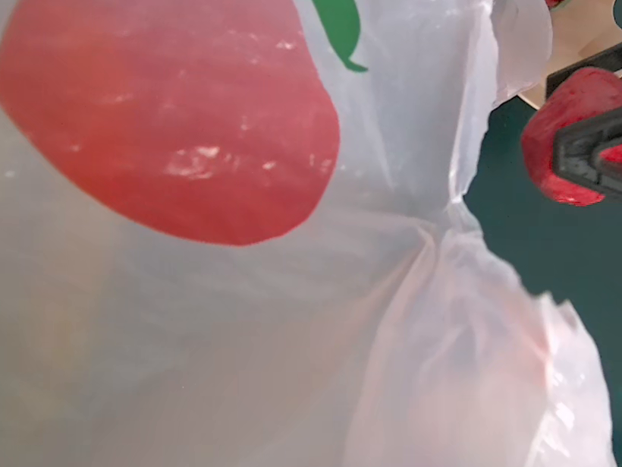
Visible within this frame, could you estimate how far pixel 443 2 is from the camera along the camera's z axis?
0.117 m

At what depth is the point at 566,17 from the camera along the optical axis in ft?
1.425

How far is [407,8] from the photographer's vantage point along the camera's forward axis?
4.69 inches

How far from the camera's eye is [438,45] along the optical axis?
118mm

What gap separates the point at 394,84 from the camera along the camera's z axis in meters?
0.121

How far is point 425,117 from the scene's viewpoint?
0.394 ft

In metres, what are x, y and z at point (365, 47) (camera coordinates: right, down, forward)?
(0.013, -0.042, 0.121)

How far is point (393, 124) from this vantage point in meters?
0.122

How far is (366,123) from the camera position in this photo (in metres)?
0.122

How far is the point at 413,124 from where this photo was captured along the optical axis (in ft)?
0.397
